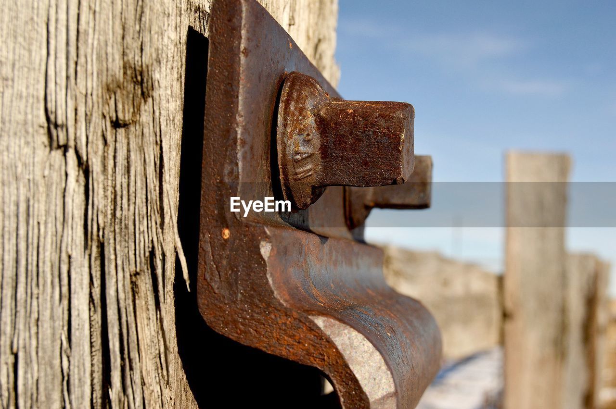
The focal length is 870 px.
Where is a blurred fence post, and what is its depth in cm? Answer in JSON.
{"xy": [585, 330], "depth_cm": 341.5}
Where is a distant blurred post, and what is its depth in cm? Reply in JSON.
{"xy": [534, 281], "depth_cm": 316.9}
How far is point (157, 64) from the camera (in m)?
1.19
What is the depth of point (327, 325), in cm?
116.5
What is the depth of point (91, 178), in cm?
116.4
